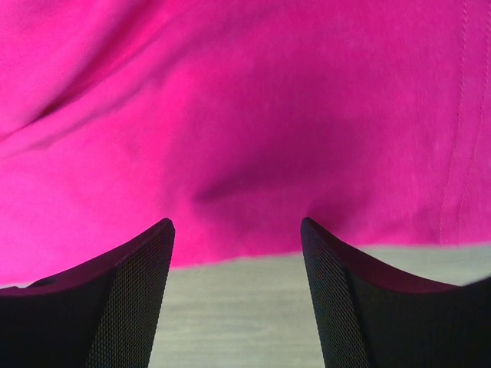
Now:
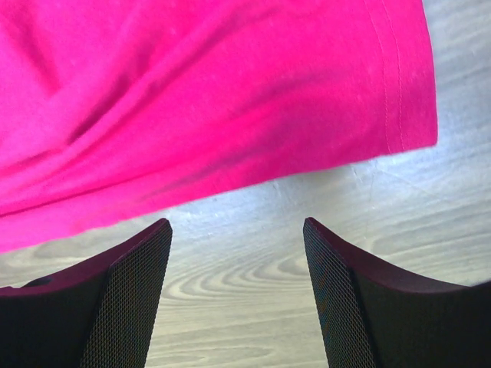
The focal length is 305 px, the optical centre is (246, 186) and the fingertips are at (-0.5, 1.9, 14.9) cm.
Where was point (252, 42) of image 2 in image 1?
out of view
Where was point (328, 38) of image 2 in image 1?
out of view
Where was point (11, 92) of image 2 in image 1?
out of view
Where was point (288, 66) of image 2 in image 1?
out of view
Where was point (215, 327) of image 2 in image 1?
[199, 303]
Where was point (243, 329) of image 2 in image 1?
[232, 307]
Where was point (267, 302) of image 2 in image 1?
[263, 281]
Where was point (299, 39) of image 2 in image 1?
out of view
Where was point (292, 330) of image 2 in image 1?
[290, 310]
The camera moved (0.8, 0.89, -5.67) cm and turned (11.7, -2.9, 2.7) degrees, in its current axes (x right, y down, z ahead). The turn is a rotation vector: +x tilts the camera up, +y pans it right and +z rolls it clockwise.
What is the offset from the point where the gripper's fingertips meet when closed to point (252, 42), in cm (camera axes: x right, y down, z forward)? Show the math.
In image 1: out of view, so can't triangulate
Depth by eye: about 16.6 cm
Right of the camera = (x - centre x) * depth / focal length = (252 - 246) * 16.6 / 305 = 0.3 cm
Down from the camera = (y - centre y) * depth / focal length = (42 - 186) * 16.6 / 305 = -7.8 cm
From the fingertips = (right, down, depth) - fingertips = (0.3, -7.8, 16.6) - (-0.5, 1.9, 14.9) = (0.8, -9.7, 1.7) cm
Would the fingertips close on that exact spot? no
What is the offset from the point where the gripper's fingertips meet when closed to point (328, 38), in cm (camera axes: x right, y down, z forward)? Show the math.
In image 1: out of view, so can't triangulate
Depth by eye: about 15.8 cm
Right of the camera = (x - centre x) * depth / focal length = (328 - 246) * 15.8 / 305 = 4.2 cm
Down from the camera = (y - centre y) * depth / focal length = (38 - 186) * 15.8 / 305 = -7.7 cm
From the fingertips = (right, down, depth) - fingertips = (4.2, -7.7, 15.8) - (-0.5, 1.9, 14.9) = (4.7, -9.6, 0.9) cm
Would the fingertips close on that exact spot? no
